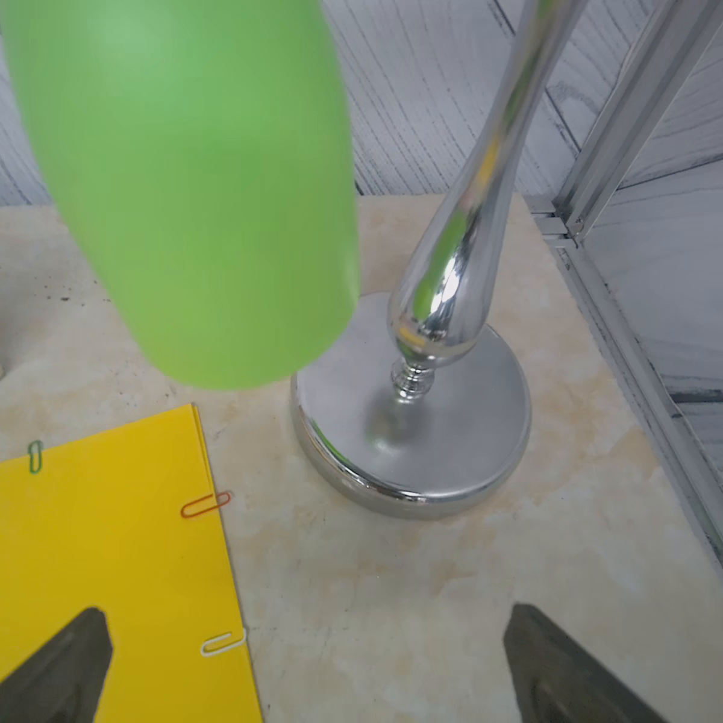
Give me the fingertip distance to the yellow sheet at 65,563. 16.7 centimetres
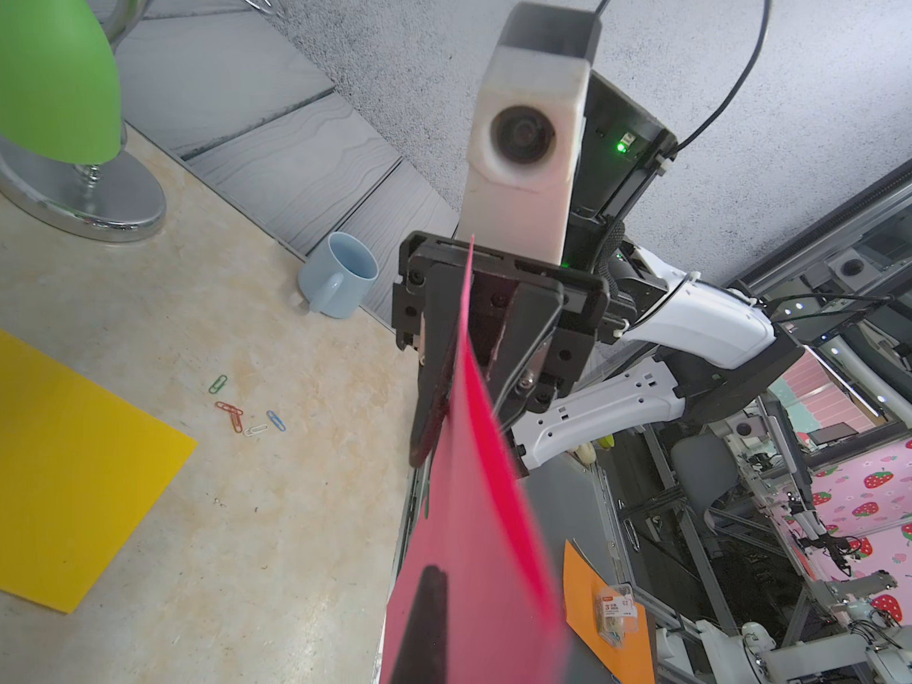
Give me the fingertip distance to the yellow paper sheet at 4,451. 36.1 centimetres
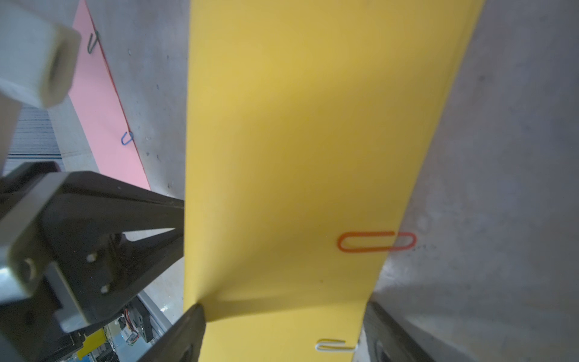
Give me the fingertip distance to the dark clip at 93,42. 27.5 centimetres
